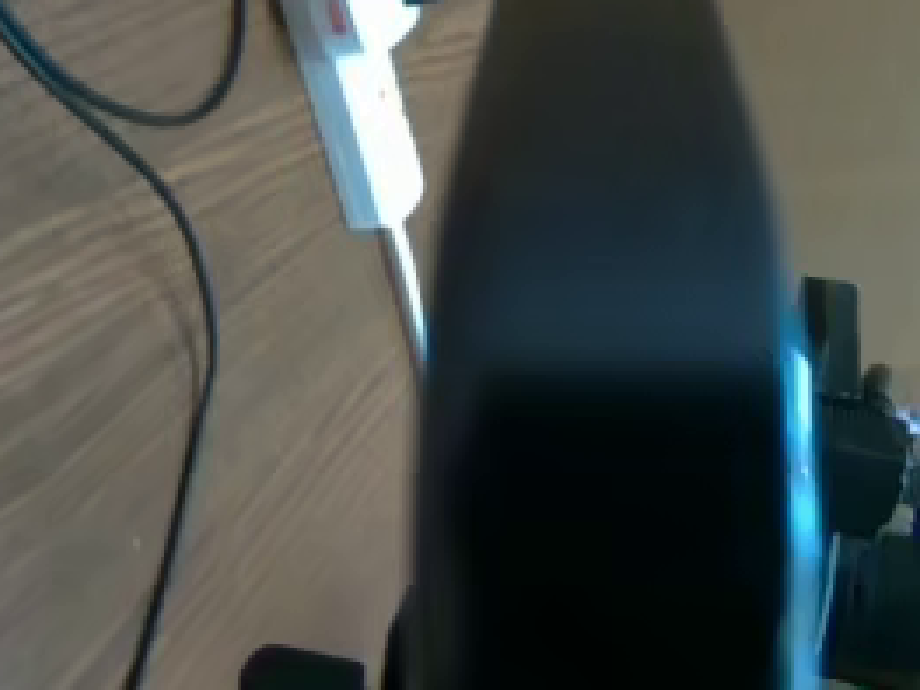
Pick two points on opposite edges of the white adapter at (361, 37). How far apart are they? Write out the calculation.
Physical size: about 6.5 cm
Edges: (300, 56), (413, 22)
Size in the image = sqrt((413 - 300)^2 + (56 - 22)^2) = 118 px
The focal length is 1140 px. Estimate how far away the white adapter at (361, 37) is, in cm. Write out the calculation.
Distance from the camera = focal length * physical size / size in the image = 1140 * 6.5 / 118 = 62.8 cm
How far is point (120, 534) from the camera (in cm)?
47.1
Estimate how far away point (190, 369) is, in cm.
52.1
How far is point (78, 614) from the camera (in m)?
0.446
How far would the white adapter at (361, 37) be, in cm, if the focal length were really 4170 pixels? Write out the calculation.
Distance from the camera = focal length * physical size / size in the image = 4170 * 6.5 / 118 = 229.7 cm
